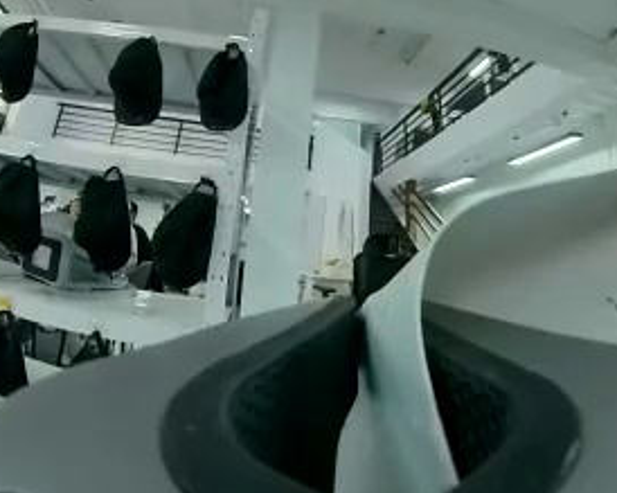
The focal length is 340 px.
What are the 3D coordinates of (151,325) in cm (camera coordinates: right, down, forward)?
(-39.6, 21.4, 88.0)

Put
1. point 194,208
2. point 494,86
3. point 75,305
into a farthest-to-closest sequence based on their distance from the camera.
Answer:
point 494,86, point 75,305, point 194,208

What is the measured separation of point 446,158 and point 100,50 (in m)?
4.390

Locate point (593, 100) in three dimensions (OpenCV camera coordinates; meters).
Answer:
(3.028, -1.351, 2.631)

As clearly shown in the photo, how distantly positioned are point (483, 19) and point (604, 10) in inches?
39.06

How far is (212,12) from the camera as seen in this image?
3.776m

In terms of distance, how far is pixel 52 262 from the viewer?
3.557ft

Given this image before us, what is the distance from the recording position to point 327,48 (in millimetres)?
5412

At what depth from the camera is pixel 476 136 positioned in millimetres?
3649

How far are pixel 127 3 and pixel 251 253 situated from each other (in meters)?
4.763

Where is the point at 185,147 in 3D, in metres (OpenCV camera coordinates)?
(-2.288, -1.715, 5.948)

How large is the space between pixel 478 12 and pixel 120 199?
83.13 inches

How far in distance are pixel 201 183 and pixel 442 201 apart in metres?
5.698

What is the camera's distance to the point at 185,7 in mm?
3745

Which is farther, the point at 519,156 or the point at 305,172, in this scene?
the point at 519,156

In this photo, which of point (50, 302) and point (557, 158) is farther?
point (557, 158)

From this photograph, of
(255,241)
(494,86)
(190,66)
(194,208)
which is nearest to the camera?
(194,208)

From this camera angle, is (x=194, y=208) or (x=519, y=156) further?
(x=519, y=156)

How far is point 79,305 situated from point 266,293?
2.145 feet

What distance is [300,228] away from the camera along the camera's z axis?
140.5 centimetres

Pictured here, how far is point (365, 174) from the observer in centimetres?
344.8

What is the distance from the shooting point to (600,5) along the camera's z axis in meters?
1.375

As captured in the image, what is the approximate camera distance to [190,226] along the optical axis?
0.812 meters
